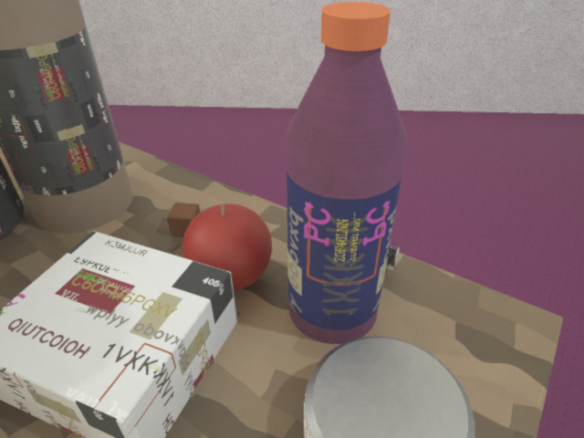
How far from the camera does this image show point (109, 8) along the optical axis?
2489 mm

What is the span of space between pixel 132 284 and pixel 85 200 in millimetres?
139

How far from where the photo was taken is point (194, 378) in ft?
0.86

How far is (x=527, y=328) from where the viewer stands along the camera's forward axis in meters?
0.30

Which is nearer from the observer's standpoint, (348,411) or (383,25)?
(383,25)

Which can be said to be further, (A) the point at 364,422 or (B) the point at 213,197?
(B) the point at 213,197

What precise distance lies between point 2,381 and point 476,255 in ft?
5.68

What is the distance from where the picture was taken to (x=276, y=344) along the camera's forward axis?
0.958 ft

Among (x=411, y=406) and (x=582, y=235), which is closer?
(x=411, y=406)

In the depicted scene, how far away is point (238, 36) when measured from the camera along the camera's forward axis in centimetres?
254.5

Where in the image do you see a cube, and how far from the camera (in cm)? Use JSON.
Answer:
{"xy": [182, 217], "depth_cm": 36.5}

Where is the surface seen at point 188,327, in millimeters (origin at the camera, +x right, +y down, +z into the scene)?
(-57, 59, 242)

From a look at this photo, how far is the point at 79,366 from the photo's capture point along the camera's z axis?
0.733 feet

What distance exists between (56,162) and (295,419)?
10.17 inches

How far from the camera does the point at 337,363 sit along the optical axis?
0.790 feet

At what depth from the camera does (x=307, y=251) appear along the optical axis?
9.84 inches

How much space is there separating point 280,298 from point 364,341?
3.45 inches

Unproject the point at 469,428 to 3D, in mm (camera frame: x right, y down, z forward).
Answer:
(86, 101, 213)
